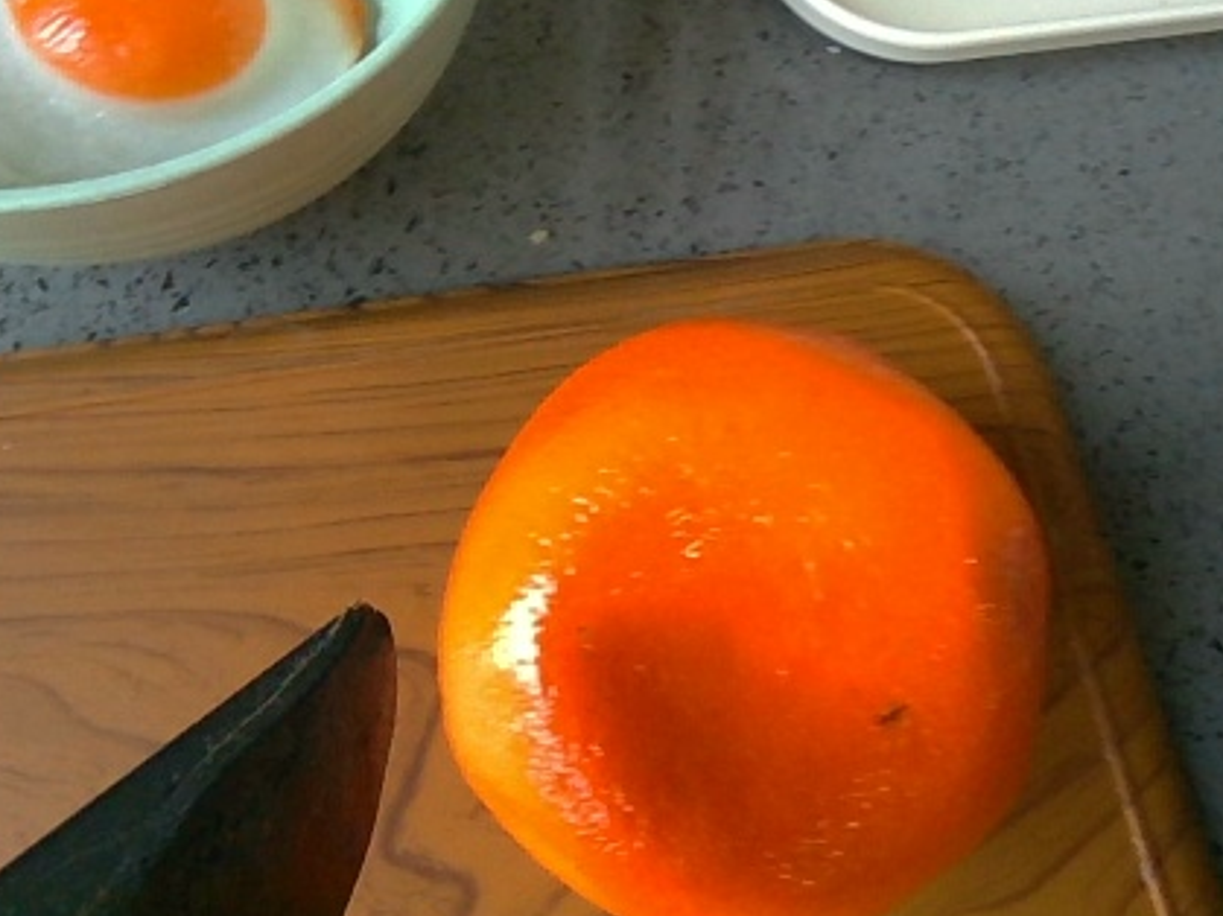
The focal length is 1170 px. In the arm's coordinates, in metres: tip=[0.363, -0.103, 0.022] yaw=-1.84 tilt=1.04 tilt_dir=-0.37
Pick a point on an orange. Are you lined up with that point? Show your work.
Orange: pixel (745, 614)
Going straight down, the gripper lands at: (804, 699)
Error right in the picture: about -0.007 m
Error up in the picture: about 0.009 m
Picture right, in the arm's axes = (cos(yaw), sin(yaw)) = (cos(-1.84), sin(-1.84)) = (-0.266, -0.964)
Picture up, in the arm's axes = (-sin(yaw), cos(yaw)) = (0.964, -0.266)
Move = error right * picture right + error up * picture up = -0.007 * (-0.266, -0.964) + 0.009 * (0.964, -0.266) = (0.011, 0.004) m
Goal = tip + move = (0.363, -0.103) + (0.011, 0.004) = (0.374, -0.099) m
Length of the move = sqrt(0.011^2 + 0.004^2) = 0.012 m
Lined up (within 0.02 m)? 0.012 < 0.02, so yes
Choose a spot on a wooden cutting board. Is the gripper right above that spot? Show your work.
Wooden cutting board: pixel (71, 541)
Going straight down, the gripper lands at: (804, 699)
Error right in the picture: about -0.094 m
Error up in the picture: about 0.032 m
Picture right, in the arm's axes = (cos(yaw), sin(yaw)) = (cos(-1.84), sin(-1.84)) = (-0.266, -0.964)
Picture up, in the arm's axes = (-sin(yaw), cos(yaw)) = (0.964, -0.266)
Move = error right * picture right + error up * picture up = -0.094 * (-0.266, -0.964) + 0.032 * (0.964, -0.266) = (0.056, 0.082) m
Goal = tip + move = (0.363, -0.103) + (0.056, 0.082) = (0.419, -0.021) m
Length of the move = sqrt(0.056^2 + 0.082^2) = 0.099 m
Lined up (within 0.02 m)? 0.099 >= 0.02, so no
